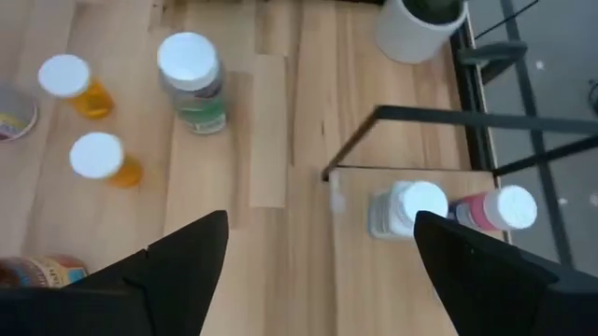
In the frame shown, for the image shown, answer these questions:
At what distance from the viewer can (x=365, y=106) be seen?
40.6 centimetres

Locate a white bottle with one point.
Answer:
(410, 207)

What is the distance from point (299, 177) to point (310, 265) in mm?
103

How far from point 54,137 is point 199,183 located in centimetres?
17.3

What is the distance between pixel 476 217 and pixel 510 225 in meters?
0.032

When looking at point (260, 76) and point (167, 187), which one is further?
point (260, 76)

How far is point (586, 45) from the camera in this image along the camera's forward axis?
1.556 metres

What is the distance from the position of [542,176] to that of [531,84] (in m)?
0.453

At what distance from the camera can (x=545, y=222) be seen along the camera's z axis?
131.1 centimetres

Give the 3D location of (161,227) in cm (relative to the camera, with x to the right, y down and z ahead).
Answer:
(-15.0, 6.4, 33.3)

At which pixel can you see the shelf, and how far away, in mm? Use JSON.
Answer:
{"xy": [374, 261], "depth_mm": 310}

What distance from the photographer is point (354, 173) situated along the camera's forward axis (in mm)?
332

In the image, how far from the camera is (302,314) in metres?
0.328

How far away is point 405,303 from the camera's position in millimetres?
303

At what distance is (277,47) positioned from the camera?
16.22 inches

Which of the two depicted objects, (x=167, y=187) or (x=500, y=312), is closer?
(x=500, y=312)

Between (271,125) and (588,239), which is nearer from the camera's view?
(271,125)

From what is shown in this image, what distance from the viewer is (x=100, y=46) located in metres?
0.380

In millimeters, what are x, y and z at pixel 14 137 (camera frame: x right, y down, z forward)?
(-313, -35, 333)
